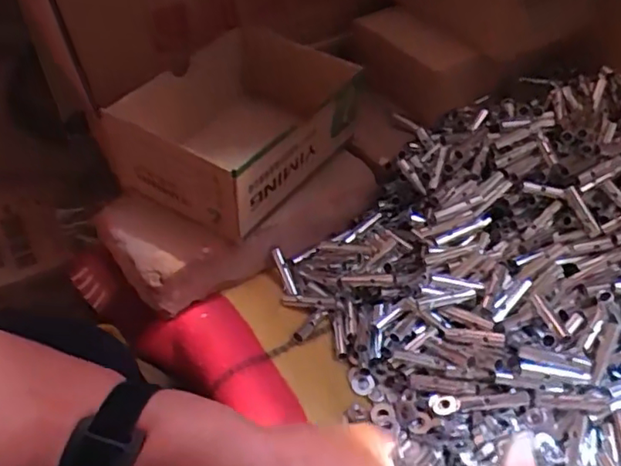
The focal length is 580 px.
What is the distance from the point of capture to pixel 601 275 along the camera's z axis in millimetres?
444

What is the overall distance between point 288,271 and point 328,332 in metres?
0.062

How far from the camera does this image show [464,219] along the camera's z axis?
48.5 centimetres

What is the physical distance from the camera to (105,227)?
484 millimetres

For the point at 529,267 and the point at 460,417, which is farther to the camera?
the point at 529,267

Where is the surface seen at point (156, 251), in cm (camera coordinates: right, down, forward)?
(-12.0, 1.5, 45.8)

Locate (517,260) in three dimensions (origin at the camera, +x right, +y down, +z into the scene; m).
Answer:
(0.163, 0.022, 0.462)

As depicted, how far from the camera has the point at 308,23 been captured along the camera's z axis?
605 millimetres

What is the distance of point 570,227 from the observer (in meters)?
0.478

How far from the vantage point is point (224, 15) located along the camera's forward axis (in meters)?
0.536

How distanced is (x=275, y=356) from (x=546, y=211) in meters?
0.252

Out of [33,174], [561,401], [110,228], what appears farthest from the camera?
[33,174]

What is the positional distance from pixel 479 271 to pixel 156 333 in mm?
262

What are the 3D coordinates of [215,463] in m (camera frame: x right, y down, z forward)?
(-0.047, 0.114, 0.290)

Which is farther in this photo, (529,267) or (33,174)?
(33,174)

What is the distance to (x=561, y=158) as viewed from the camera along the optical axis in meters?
0.489

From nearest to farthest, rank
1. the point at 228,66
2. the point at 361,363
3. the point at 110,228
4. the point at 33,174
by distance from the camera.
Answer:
the point at 361,363 → the point at 110,228 → the point at 228,66 → the point at 33,174

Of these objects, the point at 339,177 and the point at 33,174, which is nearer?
the point at 339,177

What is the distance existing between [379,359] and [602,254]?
7.53 inches

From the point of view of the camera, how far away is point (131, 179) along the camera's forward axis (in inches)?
19.75

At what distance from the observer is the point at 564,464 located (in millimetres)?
362

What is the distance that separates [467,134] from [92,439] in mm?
380

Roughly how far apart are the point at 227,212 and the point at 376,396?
0.574 feet
